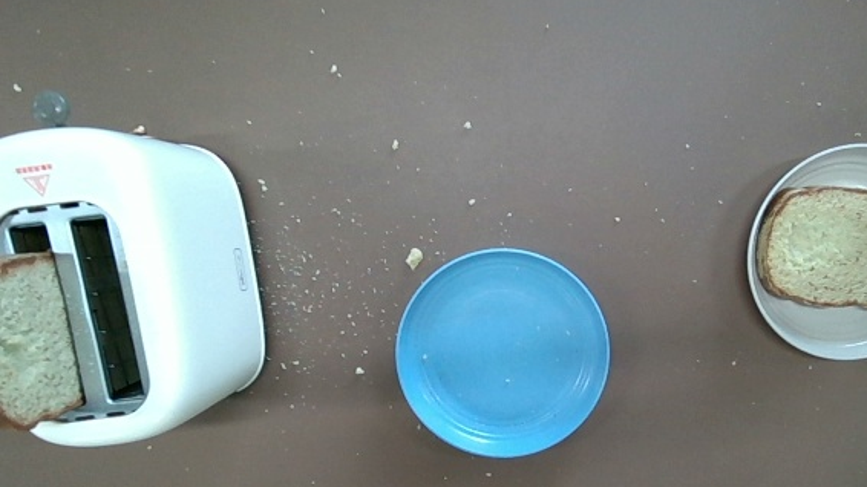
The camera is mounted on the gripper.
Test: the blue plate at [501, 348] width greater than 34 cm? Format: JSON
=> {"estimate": false}
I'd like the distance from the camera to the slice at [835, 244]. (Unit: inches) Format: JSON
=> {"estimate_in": 21.3}
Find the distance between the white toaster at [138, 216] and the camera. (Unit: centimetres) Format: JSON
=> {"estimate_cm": 39.7}
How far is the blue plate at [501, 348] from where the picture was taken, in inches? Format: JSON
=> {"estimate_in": 22.4}
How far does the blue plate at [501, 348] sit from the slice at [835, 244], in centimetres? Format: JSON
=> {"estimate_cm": 32.2}
